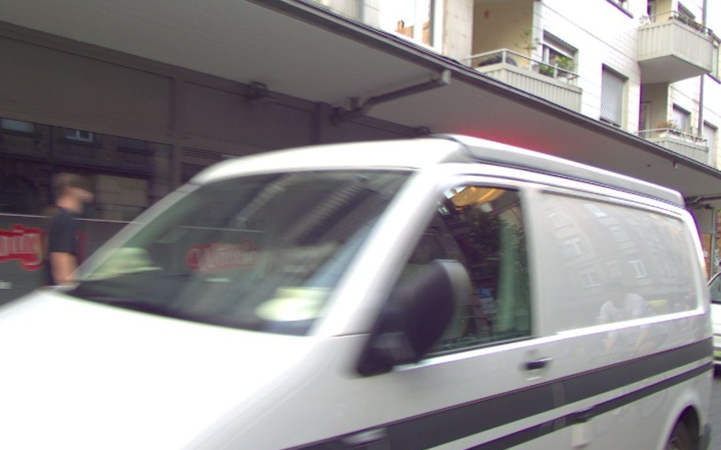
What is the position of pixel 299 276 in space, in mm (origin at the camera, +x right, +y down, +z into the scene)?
(-198, 160, 2053)

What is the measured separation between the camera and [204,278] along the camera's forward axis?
237cm

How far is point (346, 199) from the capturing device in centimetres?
222

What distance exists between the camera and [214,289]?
201 centimetres

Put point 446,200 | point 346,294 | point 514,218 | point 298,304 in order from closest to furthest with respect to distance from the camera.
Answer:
point 446,200, point 514,218, point 346,294, point 298,304

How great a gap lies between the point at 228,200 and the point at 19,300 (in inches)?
38.3

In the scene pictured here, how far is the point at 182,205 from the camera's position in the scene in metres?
2.89

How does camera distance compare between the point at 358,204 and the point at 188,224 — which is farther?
the point at 188,224

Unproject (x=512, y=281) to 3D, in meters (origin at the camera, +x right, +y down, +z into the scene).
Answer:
(0.59, 0.22, 2.64)

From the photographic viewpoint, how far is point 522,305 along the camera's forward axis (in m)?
2.70

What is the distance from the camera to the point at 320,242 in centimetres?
205

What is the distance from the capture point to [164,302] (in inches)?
78.7

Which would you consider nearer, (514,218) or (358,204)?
(358,204)

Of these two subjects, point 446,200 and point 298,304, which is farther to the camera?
point 298,304

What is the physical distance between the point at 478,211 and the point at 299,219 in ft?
2.74

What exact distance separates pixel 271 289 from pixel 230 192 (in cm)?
132

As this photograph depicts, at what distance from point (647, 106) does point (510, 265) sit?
19.1m

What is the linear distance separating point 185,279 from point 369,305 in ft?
3.45

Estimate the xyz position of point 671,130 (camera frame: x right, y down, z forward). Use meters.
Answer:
(7.46, -2.17, 17.19)

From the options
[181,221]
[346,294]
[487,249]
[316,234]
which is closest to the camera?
[316,234]

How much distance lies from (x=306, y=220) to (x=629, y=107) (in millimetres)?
16623

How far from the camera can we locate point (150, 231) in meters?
2.95

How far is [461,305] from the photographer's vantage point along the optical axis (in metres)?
2.72
